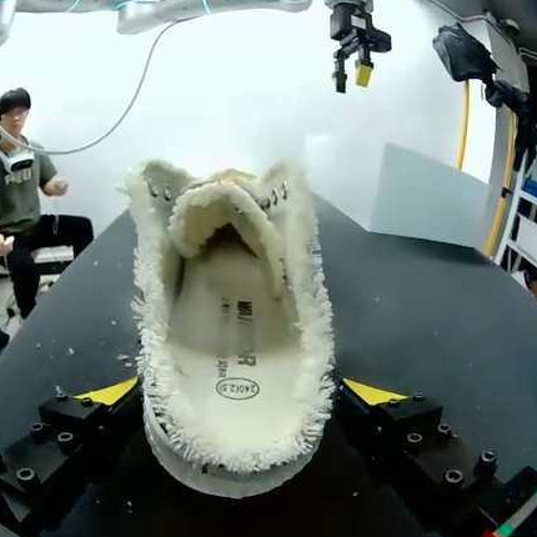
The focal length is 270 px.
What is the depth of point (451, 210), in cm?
34.2
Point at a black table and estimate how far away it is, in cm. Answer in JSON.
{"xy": [428, 321], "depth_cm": 18.2}
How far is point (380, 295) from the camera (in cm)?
21.4
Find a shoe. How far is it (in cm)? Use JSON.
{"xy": [309, 307], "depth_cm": 9.6}
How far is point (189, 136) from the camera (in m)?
1.228
